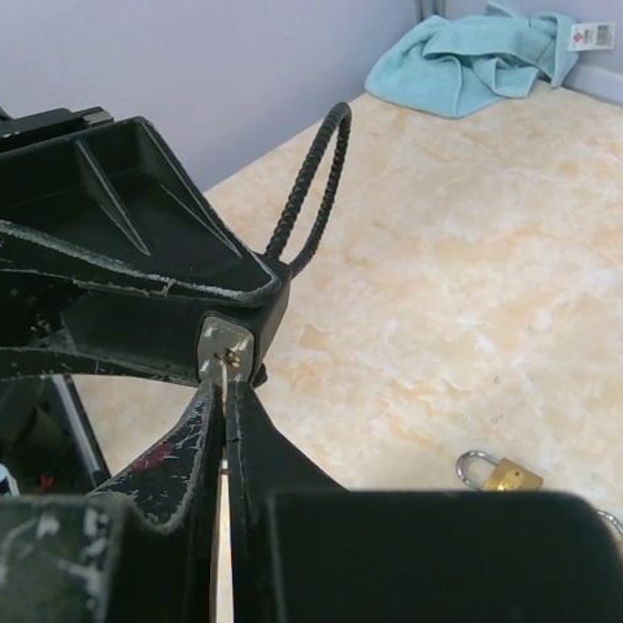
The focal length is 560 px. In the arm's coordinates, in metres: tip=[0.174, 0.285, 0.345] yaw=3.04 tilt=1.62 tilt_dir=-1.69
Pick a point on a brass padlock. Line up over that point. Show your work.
Brass padlock: pixel (517, 473)
Spot straight below the gripper: below the image
Offset right in the image ≈ 0.127 m
Offset up in the image ≈ 0.114 m
Image right, in the arm's axes = (cos(yaw), sin(yaw)) = (cos(3.04), sin(3.04)) = (-0.995, 0.101)
Image up, in the arm's axes = (-sin(yaw), cos(yaw)) = (-0.101, -0.995)
Move = offset right × image right + offset up × image up = 0.127 × (-0.995, 0.101) + 0.114 × (-0.101, -0.995) = (-0.138, -0.101) m
New position = tip + move = (0.174, 0.285) + (-0.138, -0.101) = (0.036, 0.184) m
Length of the move = √((-0.138)² + (-0.101)²) = 0.171 m
Lined up before moving (within 0.02 m)? 0.171 ≥ 0.02, so no
